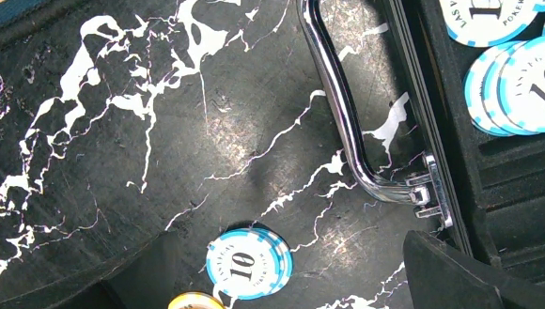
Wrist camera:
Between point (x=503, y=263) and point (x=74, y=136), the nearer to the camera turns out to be point (x=503, y=263).
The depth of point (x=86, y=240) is 0.239 m.
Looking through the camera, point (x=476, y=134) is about 0.182 m away.
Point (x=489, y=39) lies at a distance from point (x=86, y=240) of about 0.233 m.
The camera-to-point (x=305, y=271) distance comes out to 0.221 m.
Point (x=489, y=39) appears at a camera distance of 0.171 m.
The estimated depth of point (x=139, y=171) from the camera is 0.225 m.
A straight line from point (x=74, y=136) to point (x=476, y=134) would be 0.205 m long.
